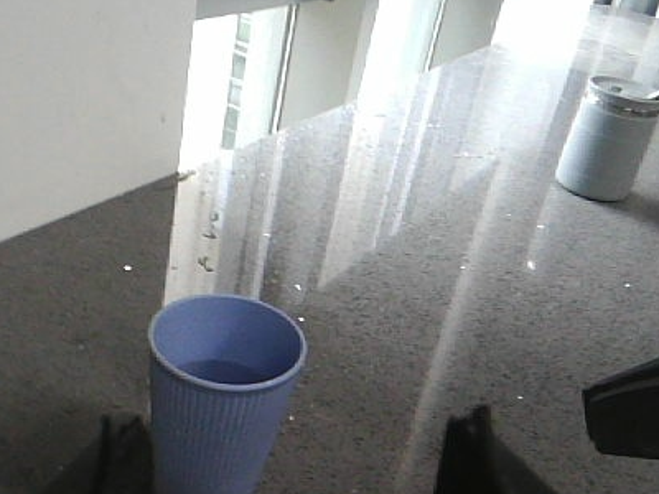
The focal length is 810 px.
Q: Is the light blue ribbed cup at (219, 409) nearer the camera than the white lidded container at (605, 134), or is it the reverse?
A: The light blue ribbed cup, by the look of it.
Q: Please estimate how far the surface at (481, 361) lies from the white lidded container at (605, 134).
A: Around 16.8 inches.
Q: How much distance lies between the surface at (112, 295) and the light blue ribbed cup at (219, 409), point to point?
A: About 10.2 inches apart.
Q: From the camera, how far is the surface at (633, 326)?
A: 28.3 inches, roughly.
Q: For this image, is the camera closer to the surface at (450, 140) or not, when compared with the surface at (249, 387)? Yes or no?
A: no
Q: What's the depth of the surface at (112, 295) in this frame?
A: Estimated at 24.4 inches.
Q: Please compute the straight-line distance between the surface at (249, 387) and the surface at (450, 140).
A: That's roughly 28.9 inches.
